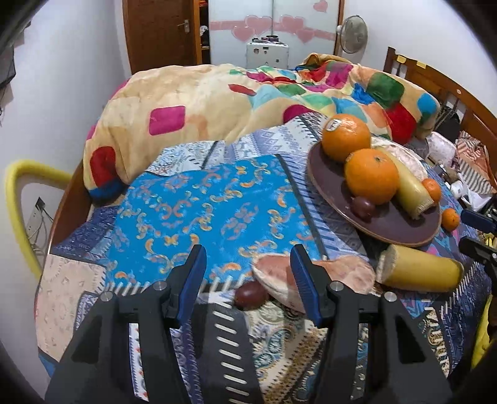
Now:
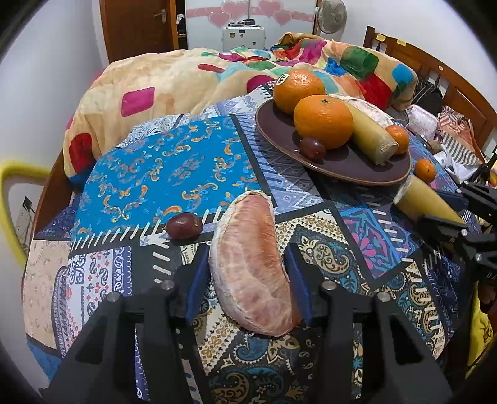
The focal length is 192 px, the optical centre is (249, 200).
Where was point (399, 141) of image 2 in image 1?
[434, 198]
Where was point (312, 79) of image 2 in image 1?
[361, 128]
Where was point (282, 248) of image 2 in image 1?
hidden
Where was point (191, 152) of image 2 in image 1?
[243, 200]
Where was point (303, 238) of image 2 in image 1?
hidden
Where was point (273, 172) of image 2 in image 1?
[327, 230]
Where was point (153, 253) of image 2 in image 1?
[214, 312]
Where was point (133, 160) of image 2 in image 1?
[177, 201]
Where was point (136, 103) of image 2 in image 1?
[166, 121]
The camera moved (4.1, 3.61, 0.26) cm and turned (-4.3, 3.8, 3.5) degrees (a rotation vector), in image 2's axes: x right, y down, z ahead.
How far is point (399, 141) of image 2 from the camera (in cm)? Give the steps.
In image 1: (434, 198)
Lens distortion: too large to triangulate
Depth ≈ 15.6 cm
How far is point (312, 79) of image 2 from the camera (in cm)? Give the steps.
In image 1: (361, 128)
Lens distortion: too large to triangulate
Depth ≈ 19.0 cm
